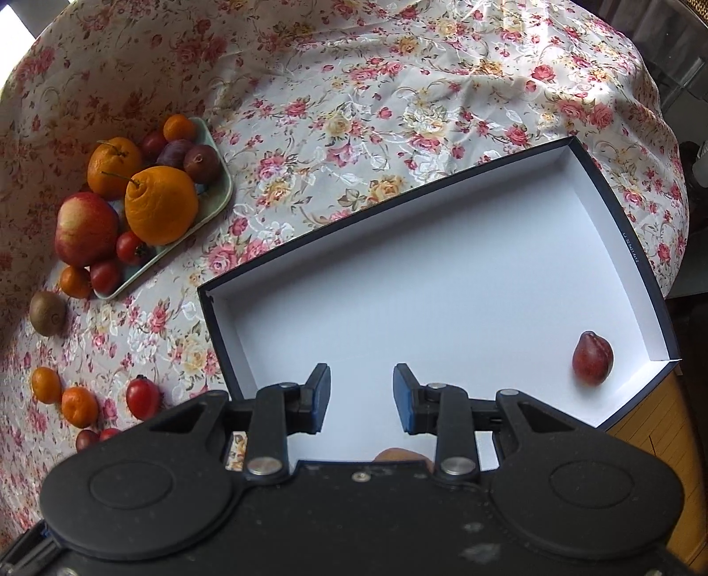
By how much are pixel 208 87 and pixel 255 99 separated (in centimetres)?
5.8

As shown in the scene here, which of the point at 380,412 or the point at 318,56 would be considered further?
the point at 318,56

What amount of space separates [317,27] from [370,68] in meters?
0.103

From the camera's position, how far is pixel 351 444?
0.721ft

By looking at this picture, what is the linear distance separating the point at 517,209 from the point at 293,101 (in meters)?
0.245

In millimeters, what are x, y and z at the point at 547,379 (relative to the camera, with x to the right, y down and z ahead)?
(141, 68, 219)

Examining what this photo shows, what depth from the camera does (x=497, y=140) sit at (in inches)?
10.50

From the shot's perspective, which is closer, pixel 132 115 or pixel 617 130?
pixel 617 130

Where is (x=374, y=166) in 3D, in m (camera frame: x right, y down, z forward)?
(0.009, -0.106, 0.267)

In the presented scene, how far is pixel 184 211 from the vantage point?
0.792ft

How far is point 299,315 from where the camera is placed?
0.242 metres

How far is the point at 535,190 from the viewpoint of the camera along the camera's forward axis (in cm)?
25.1

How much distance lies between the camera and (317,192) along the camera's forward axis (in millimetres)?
266

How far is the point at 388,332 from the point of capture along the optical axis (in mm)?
235

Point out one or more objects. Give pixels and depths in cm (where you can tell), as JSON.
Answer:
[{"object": "kiwi", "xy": [401, 457]}, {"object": "red plum", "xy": [593, 357], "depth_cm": 19.3}]

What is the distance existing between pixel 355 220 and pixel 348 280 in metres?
0.047

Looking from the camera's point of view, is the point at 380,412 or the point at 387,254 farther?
the point at 387,254

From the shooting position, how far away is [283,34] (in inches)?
11.65
